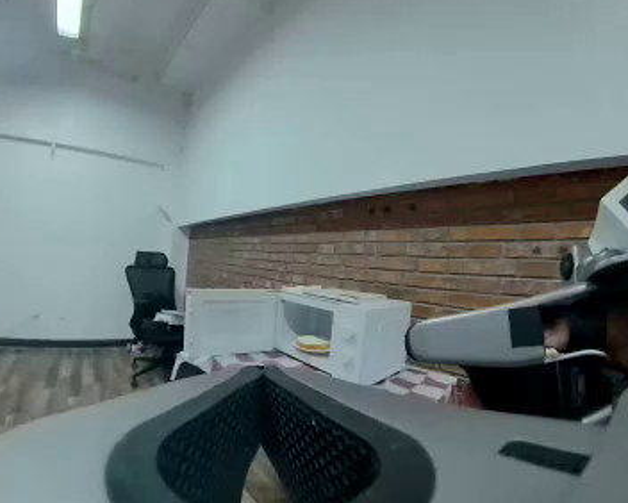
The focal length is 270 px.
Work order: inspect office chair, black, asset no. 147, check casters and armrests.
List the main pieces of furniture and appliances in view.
Office chair, microwave, table

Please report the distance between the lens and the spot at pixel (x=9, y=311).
1.58 m.

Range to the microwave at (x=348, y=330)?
Roughly 0.78 m.

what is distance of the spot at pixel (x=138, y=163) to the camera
The spot at pixel (x=138, y=163) sits about 2.49 m away.

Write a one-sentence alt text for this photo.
A robot gripper faces an open white microwave on a table with a checkered cloth, beside a brick wall.

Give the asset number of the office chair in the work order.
147

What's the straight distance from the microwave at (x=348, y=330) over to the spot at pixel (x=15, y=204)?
Around 3.09 m, point to point.

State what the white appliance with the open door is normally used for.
Heating food

